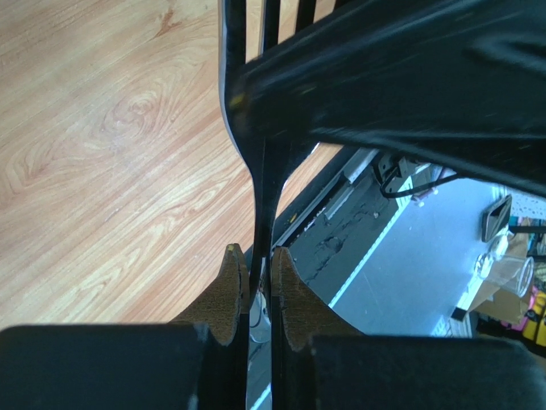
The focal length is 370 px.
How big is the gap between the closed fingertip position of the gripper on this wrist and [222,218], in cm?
19.1

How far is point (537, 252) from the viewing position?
1451 mm

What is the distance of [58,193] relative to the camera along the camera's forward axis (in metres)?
0.24

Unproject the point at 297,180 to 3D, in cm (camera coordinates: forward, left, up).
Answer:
(39.1, -2.5, 2.6)

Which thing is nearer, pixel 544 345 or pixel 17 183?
pixel 17 183

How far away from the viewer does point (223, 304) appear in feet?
0.28

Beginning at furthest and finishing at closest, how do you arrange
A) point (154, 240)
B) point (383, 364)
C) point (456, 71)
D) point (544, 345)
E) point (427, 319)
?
point (544, 345) → point (427, 319) → point (154, 240) → point (456, 71) → point (383, 364)

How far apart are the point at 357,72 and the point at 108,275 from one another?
0.869 ft

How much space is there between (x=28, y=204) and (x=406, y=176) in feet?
1.50

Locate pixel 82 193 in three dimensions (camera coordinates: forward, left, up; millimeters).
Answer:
(248, 130, 8)

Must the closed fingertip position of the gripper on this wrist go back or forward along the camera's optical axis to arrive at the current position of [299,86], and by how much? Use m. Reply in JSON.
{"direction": "back", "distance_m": 0.089}

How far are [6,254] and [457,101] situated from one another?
26.0cm

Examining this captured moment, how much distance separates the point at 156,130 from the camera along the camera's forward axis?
0.28 metres

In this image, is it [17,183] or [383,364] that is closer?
[383,364]

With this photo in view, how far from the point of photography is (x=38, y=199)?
231 millimetres

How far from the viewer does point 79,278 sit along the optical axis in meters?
0.26

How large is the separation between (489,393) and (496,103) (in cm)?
5.4

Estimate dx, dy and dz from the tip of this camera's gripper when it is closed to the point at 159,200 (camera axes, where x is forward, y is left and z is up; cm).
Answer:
(14.0, 8.6, 2.4)

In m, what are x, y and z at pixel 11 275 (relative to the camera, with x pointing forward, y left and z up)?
(0.228, 0.166, -0.045)

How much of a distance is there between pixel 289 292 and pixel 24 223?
0.688 feet

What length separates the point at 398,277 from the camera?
59.1cm

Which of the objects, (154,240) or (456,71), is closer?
(456,71)

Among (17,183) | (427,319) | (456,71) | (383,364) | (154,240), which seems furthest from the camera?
(427,319)

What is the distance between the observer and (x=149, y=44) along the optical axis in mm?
259

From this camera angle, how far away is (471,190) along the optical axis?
734 mm

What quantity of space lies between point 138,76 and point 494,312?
10.909ft

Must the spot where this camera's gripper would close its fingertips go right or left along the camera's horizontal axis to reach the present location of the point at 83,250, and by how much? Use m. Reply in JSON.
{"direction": "left", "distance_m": 0.130}
